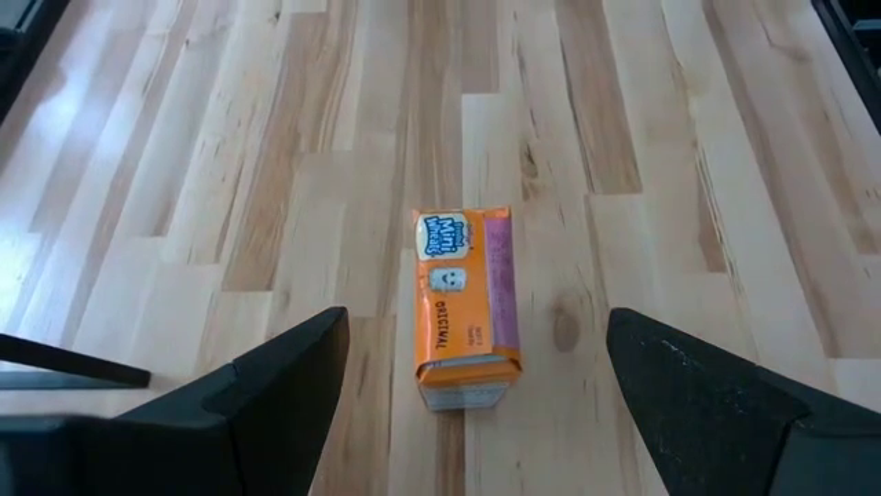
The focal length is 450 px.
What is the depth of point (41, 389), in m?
0.290
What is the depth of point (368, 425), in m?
0.270
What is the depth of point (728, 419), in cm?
6.8
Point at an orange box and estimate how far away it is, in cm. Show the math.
Position in the image: (465, 339)
Endpoints: (416, 311), (515, 305)
Size in the image = √((515 - 416)² + (311 - 305)²) = 99 px
Real size ≈ 3.8 cm
Distance from the camera = focal length × real size / size in the image = 450 × 3.8 / 99 = 17.3 cm
